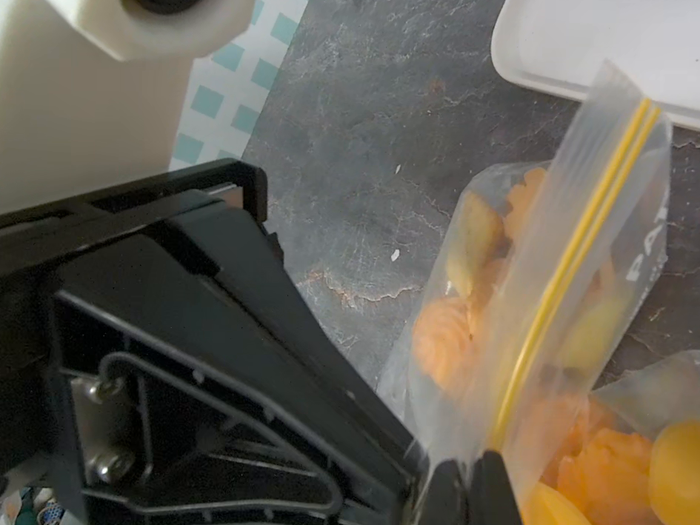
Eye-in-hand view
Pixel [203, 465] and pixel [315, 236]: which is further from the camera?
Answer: Pixel [315, 236] is deeper.
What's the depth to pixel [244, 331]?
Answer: It's roughly 111 mm from the lens.
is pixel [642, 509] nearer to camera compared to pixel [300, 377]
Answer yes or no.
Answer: no
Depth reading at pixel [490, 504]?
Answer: Around 82 mm.
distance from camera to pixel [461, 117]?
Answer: Depth: 302 mm.
